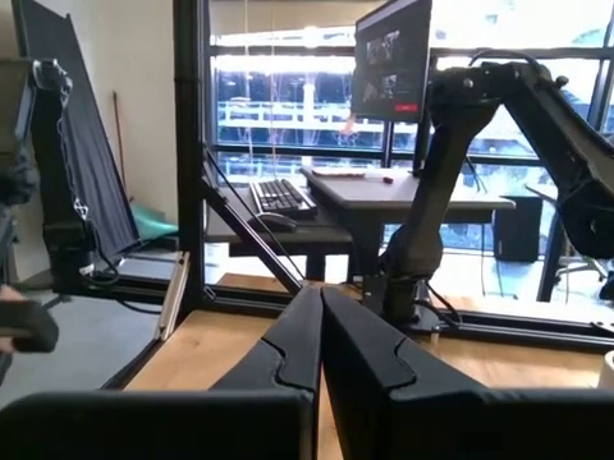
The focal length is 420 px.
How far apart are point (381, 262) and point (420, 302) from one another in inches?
3.77

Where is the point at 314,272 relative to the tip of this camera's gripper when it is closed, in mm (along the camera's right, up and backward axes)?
(12, -91, -951)

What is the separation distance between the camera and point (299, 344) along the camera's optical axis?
7.2 cm

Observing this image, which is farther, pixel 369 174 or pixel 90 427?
pixel 369 174

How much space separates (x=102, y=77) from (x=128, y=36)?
39.1cm

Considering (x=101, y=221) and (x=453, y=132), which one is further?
(x=101, y=221)

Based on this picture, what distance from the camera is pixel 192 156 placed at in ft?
2.14

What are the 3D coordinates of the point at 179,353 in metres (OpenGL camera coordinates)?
(-0.186, -0.180, -0.592)

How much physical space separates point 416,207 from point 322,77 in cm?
307.5

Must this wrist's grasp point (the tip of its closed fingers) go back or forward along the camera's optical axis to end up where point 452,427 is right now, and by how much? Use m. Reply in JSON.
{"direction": "back", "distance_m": 0.069}

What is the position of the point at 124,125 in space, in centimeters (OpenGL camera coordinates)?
(-155.6, 88.9, -342.5)

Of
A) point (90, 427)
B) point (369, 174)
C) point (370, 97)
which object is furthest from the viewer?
point (369, 174)

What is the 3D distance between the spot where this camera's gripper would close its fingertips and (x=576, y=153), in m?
0.38

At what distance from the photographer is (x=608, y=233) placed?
350mm

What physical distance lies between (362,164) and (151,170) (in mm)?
1810

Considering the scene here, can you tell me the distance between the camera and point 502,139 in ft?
11.04

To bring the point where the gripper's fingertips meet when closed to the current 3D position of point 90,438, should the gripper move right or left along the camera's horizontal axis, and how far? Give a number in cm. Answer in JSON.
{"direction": "left", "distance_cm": 2.3}

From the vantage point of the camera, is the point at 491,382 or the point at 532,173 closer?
the point at 491,382

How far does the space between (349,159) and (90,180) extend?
2.04 m

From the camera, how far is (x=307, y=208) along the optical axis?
3.619 feet

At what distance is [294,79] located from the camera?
11.392 feet

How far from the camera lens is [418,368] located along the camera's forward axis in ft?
0.21

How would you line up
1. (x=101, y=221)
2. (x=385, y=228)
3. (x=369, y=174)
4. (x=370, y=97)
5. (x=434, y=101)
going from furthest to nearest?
(x=101, y=221) > (x=369, y=174) > (x=370, y=97) > (x=385, y=228) > (x=434, y=101)

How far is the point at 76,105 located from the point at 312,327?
314.3cm

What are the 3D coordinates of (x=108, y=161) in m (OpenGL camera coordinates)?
(-1.501, 0.516, -3.023)

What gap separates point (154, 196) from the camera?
3517mm

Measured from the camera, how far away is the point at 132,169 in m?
3.50
